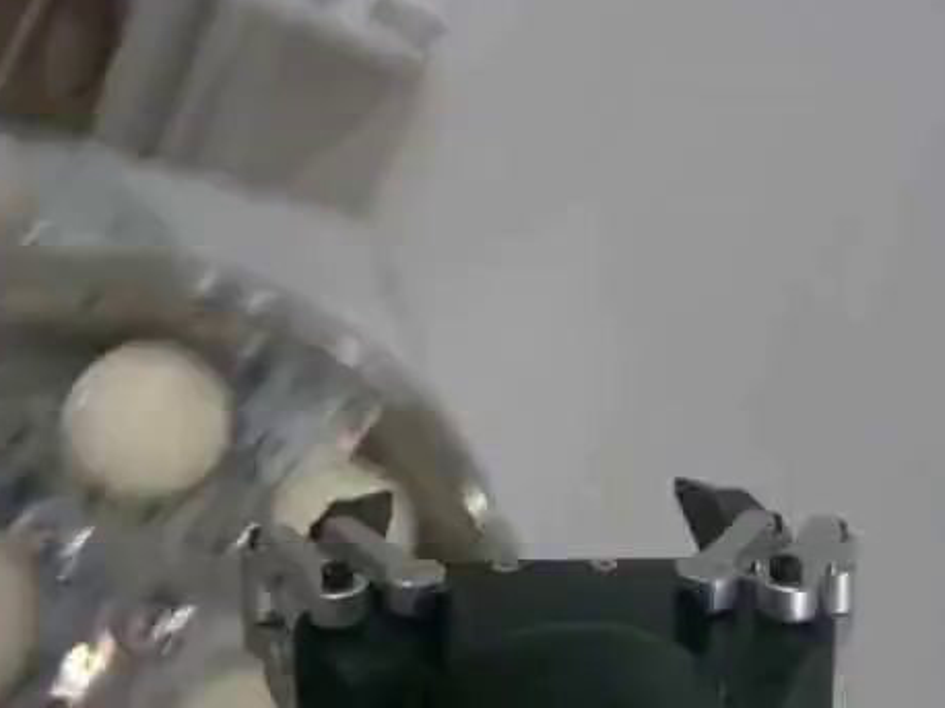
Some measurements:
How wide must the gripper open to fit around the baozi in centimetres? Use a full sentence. The true width of the baozi is 6.9 cm.
